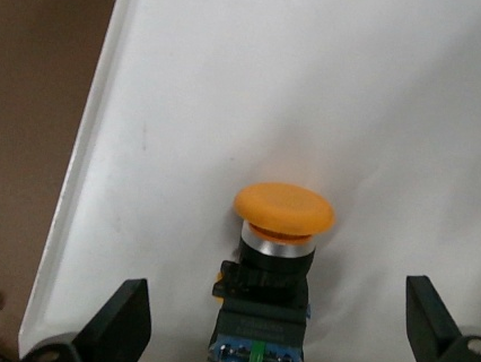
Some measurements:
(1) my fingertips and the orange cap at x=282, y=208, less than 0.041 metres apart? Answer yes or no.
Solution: Yes
